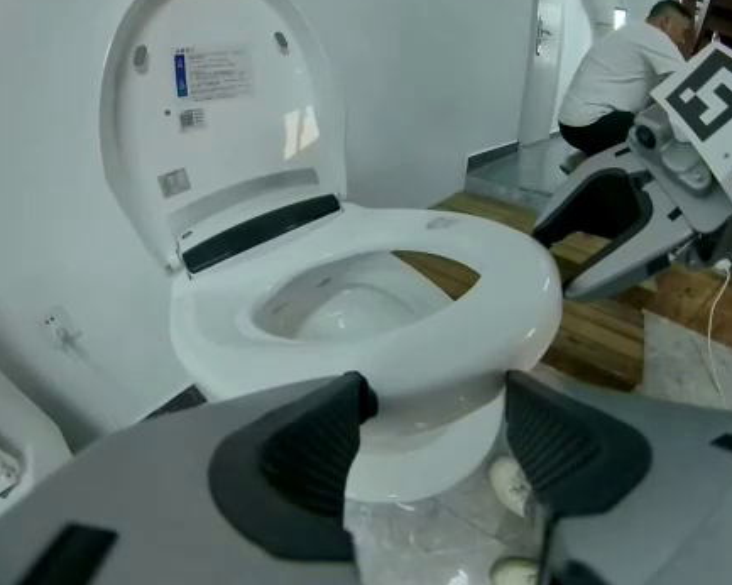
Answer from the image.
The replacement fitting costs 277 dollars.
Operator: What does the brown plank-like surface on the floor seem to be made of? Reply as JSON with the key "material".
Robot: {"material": "wood"}
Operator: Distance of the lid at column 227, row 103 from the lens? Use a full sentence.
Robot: Relative to the camera, the lid at column 227, row 103 sits at a depth of 0.370 m.
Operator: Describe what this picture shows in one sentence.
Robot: A gripper's jaws reach toward a white toilet with its lid raised, while a second gripper is at the right and a person in a white shirt crouches in the background.
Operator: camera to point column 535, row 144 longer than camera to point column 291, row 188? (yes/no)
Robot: Yes
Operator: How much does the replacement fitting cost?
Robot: 277 dollars
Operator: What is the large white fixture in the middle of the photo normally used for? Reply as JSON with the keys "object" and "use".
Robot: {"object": "toilet", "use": "disposing of human waste by flushing it away"}
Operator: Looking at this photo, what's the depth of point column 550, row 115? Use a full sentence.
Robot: From the lens, point column 550, row 115 is about 1.636 m away.
